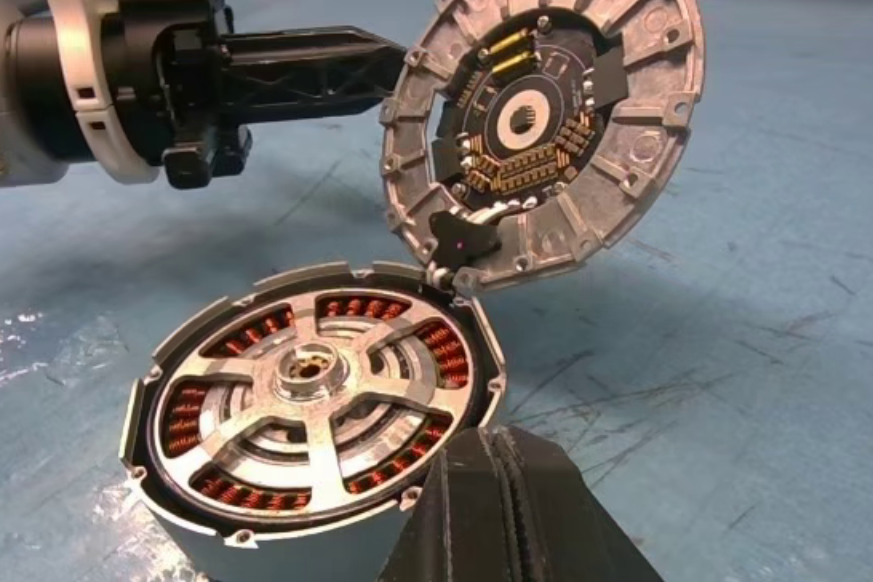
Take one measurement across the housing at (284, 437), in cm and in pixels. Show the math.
Physical span ≈ 9.7 cm
Opposite edges: (193, 562), (411, 266)
Apparent span = √((411 - 193)² + (562 - 266)²) = 368 px
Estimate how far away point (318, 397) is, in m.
0.151
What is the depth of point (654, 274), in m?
0.215
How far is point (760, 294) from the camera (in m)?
0.201
